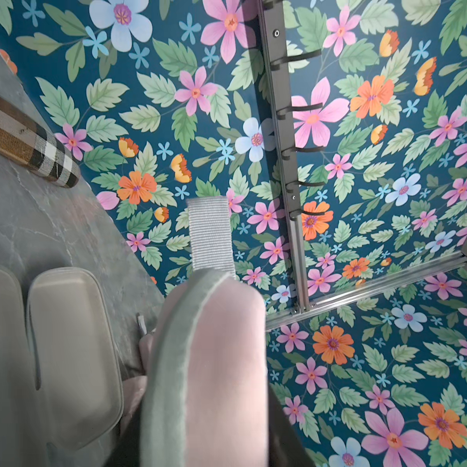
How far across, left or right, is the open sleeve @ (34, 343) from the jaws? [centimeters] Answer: 18.6 centimeters to the left
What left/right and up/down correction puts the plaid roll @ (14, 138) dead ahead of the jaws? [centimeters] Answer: 22.3 centimeters to the left, 4.7 centimeters up
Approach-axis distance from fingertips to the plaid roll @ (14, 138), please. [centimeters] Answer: 24.5 centimeters
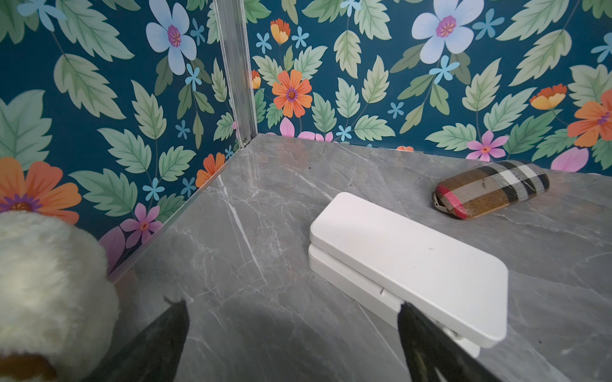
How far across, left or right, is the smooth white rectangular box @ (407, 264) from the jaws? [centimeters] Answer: 8.7 centimeters to the right
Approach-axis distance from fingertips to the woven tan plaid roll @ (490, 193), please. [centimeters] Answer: 17.0 centimeters
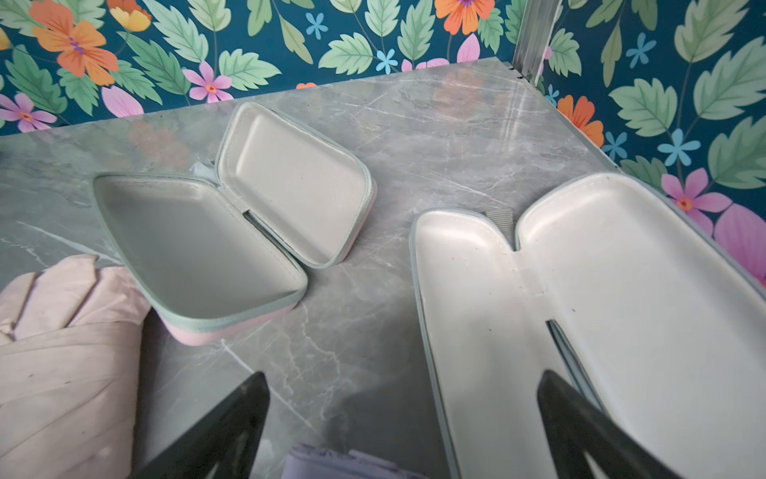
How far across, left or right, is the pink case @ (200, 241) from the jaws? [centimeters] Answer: 14.0 centimeters to the left
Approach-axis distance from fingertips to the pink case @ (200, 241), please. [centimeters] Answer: 10.4 centimeters
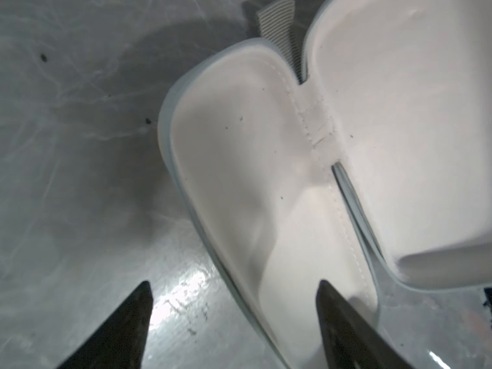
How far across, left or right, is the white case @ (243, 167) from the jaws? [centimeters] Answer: 0.7 centimeters to the right
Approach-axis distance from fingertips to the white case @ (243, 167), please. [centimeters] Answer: 4.4 centimeters
